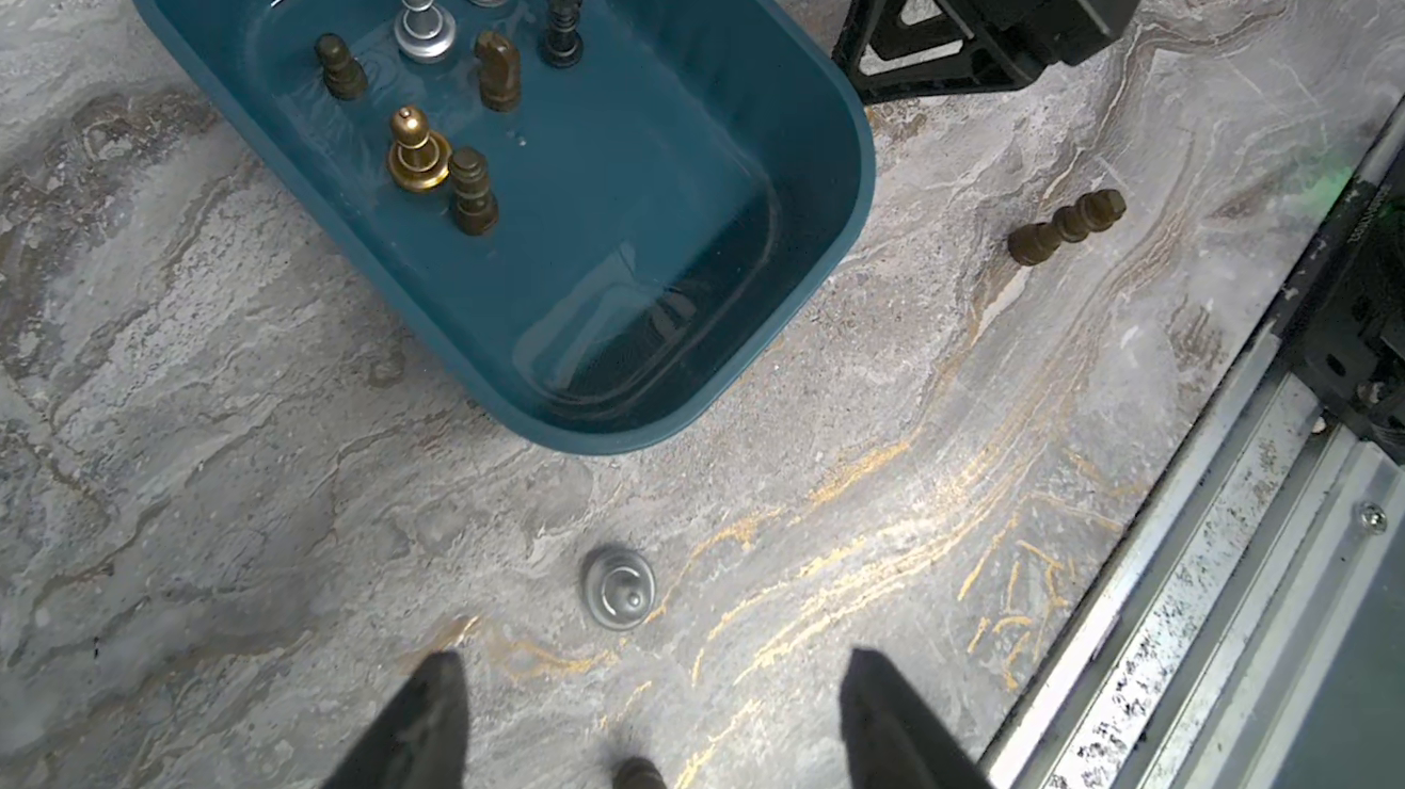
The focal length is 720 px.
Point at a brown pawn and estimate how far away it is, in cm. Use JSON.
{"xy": [495, 50], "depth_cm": 26.2}
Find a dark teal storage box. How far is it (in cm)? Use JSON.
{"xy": [687, 157], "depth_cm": 30.3}
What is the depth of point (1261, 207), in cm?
35.0
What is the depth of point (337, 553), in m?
0.244
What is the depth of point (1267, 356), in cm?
32.6
